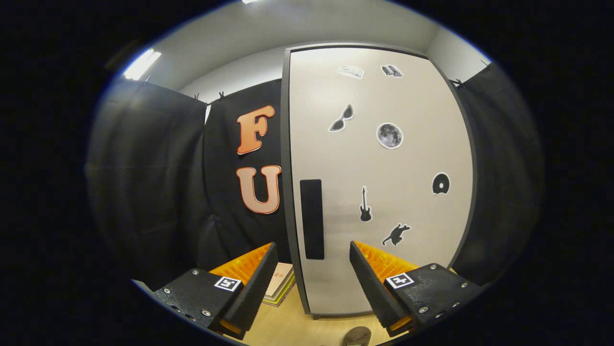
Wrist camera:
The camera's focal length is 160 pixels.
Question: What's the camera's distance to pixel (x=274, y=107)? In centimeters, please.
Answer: roughly 76.8 centimeters

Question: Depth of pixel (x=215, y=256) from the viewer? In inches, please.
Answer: roughly 30.3 inches

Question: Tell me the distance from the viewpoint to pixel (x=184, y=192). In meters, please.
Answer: roughly 0.730 meters

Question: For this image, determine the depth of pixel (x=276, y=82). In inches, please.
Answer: roughly 30.3 inches

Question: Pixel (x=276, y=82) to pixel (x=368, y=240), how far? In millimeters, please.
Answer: roughly 1003 millimeters

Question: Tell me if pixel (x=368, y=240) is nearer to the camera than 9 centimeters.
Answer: no

